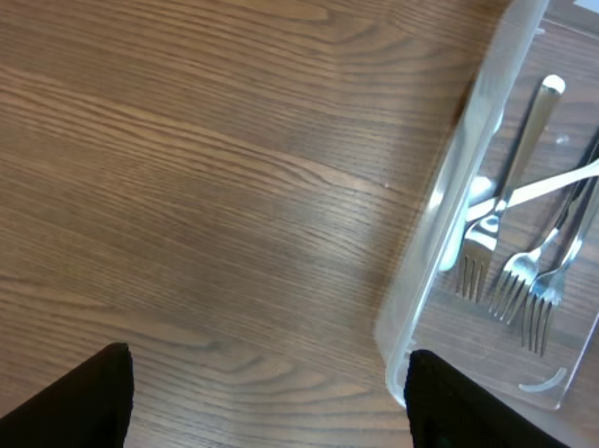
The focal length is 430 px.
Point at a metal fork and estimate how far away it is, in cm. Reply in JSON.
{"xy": [481, 233], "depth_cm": 33.9}
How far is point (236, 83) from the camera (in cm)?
34.6
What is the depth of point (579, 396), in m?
0.336
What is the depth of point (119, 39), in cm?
34.9
